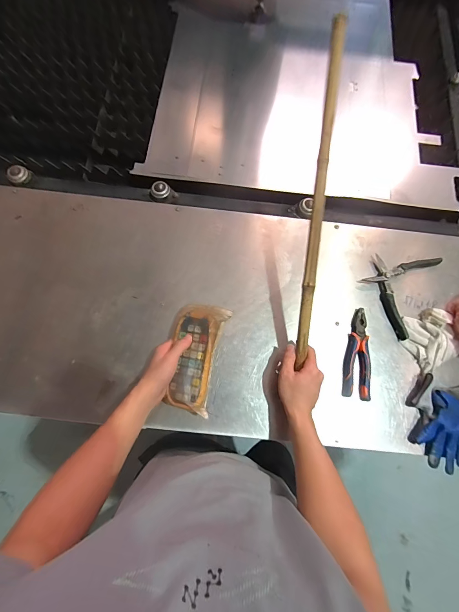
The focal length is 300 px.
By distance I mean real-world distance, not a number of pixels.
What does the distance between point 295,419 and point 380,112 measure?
2.751ft

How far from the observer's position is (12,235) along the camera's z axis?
2.196ft

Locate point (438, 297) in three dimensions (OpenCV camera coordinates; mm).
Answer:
(483, -19, 682)

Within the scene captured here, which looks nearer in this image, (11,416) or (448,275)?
(448,275)

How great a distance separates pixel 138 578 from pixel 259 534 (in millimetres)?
137

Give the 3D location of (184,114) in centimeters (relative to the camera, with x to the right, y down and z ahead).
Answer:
(-11.6, -48.9, 75.5)

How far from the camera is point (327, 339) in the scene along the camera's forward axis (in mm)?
664

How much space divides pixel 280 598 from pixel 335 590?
0.218ft

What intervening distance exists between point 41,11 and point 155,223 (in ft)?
2.36

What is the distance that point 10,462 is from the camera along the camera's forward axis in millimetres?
1278

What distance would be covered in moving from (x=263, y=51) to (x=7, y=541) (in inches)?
51.63

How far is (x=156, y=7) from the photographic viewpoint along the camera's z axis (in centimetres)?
85.6

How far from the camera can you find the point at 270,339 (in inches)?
25.40

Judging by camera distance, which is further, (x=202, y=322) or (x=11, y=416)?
(x=11, y=416)

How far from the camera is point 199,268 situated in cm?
68.3

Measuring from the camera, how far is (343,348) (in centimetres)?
64.8

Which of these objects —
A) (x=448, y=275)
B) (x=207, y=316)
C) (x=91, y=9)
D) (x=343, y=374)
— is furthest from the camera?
(x=91, y=9)

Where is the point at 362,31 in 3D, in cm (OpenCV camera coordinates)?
(38.4, -79.2, 85.2)

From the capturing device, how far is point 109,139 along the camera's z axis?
2.518 feet

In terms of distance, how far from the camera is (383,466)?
1.33 metres

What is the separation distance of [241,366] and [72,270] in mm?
433

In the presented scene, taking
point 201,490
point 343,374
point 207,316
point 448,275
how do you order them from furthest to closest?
point 448,275
point 343,374
point 207,316
point 201,490
